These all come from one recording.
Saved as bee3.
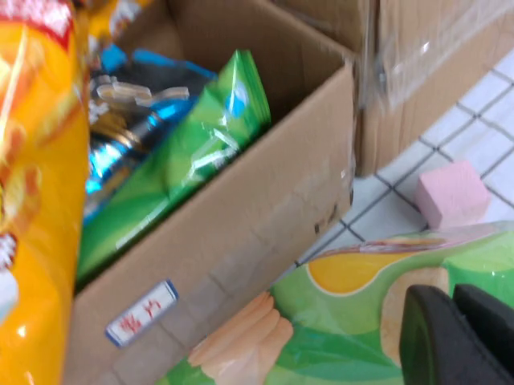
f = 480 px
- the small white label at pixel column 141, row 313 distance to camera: 25.5cm.
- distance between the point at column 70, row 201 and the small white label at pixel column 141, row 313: 7.7cm.
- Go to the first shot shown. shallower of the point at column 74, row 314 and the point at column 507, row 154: The point at column 74, row 314.
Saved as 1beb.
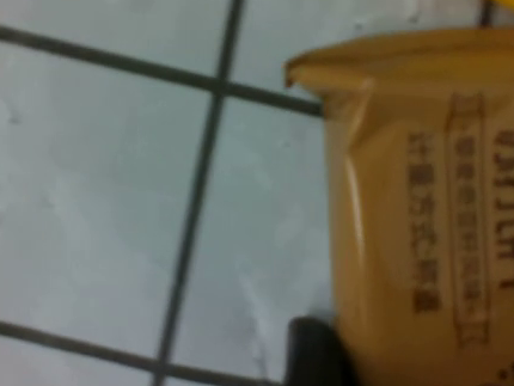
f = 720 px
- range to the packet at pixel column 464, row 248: 9.3cm.
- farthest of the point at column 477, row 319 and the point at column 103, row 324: The point at column 103, row 324.
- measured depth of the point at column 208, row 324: 12.6cm.
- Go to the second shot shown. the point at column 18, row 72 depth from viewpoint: 11.6cm.
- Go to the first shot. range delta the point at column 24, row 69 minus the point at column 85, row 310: -3.6cm.
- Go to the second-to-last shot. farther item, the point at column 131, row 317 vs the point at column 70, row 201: The point at column 131, row 317.
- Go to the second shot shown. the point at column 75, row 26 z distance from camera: 11.6cm.
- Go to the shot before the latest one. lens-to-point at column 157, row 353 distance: 30.1cm.
